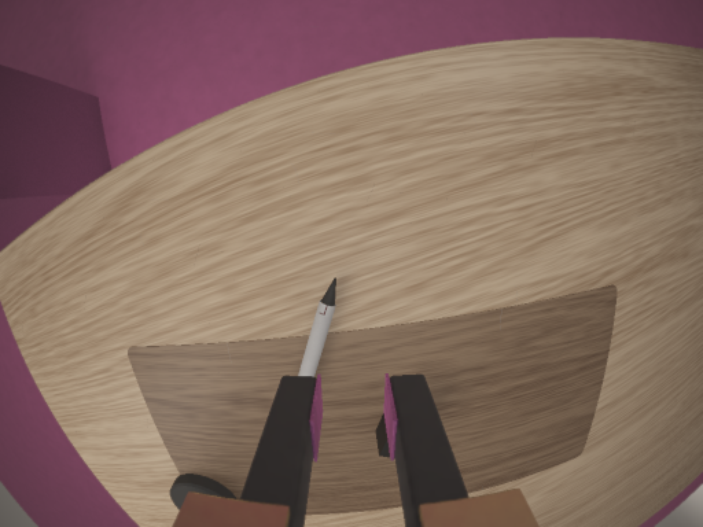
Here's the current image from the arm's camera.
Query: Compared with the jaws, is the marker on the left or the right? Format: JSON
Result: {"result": "left"}
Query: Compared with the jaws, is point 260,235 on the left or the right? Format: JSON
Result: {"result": "left"}
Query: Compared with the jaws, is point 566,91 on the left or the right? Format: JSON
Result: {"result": "right"}
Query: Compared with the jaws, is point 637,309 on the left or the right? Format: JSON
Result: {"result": "right"}
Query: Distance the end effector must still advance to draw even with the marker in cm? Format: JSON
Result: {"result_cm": 14.4}
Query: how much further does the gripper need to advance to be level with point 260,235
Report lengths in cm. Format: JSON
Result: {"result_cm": 16.0}
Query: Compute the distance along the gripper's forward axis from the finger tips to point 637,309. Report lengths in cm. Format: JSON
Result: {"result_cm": 16.9}
